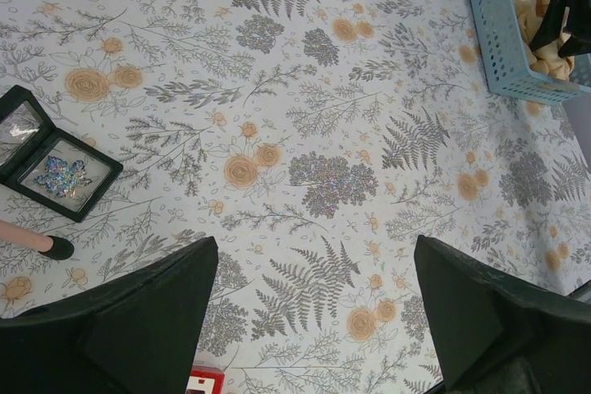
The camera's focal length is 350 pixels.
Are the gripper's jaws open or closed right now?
The gripper is open, with a wide gap between its jaws.
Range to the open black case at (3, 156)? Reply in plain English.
Approximately 0.321 m.
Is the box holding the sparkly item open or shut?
The box is open.
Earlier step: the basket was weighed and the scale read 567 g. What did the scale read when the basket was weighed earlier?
The scale read 567 g.
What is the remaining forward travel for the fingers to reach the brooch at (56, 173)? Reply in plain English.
0.152 m forward.
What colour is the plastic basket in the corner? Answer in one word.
Blue
